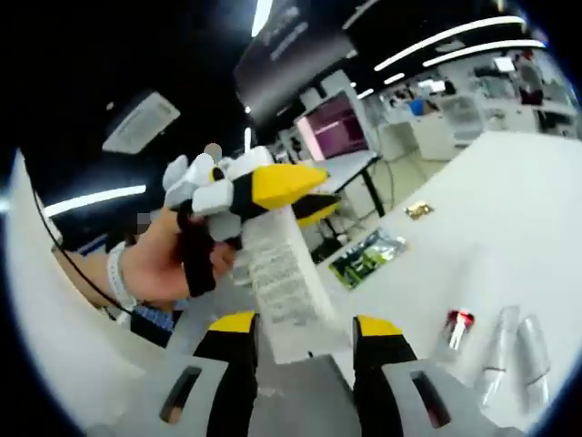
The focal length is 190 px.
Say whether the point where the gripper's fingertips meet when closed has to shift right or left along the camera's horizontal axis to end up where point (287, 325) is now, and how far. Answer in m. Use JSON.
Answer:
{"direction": "left", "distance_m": 0.021}

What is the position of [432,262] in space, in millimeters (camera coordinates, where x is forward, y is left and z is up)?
(273, -221, -59)

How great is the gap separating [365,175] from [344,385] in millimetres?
741

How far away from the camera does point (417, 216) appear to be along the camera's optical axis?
40.2 cm

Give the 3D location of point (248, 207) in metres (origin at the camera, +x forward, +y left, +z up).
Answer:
(0.126, 0.037, 0.014)

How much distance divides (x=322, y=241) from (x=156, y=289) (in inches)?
68.87

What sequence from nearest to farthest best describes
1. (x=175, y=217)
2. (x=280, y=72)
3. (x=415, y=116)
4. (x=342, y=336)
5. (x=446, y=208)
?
(x=342, y=336) < (x=175, y=217) < (x=446, y=208) < (x=280, y=72) < (x=415, y=116)

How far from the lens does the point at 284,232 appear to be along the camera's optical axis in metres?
0.13

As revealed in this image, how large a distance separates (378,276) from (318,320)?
24.8cm

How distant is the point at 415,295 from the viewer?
0.24m

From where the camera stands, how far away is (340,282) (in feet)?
1.20

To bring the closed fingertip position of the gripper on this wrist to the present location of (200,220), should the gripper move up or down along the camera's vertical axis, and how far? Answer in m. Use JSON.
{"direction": "up", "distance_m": 0.062}

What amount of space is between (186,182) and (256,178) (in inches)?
3.73

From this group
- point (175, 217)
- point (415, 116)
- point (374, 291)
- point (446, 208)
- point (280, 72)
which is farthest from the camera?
point (415, 116)

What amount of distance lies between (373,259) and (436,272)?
0.448 feet

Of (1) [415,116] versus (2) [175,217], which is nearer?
(2) [175,217]

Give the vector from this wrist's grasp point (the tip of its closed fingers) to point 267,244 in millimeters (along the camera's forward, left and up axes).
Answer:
(4, 36, 44)

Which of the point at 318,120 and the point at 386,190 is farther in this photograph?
the point at 386,190

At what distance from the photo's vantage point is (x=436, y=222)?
344 mm

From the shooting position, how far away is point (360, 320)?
102 mm

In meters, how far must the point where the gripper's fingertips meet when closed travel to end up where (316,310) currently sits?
0.01

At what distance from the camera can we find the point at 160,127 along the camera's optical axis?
6.183 ft

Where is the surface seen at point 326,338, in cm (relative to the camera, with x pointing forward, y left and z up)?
(11.1, -1.5, -7.2)

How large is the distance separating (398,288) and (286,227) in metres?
0.24

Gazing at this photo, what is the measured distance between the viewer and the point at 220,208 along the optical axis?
0.410 ft

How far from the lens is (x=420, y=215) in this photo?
39.7 centimetres

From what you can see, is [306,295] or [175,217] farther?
[175,217]
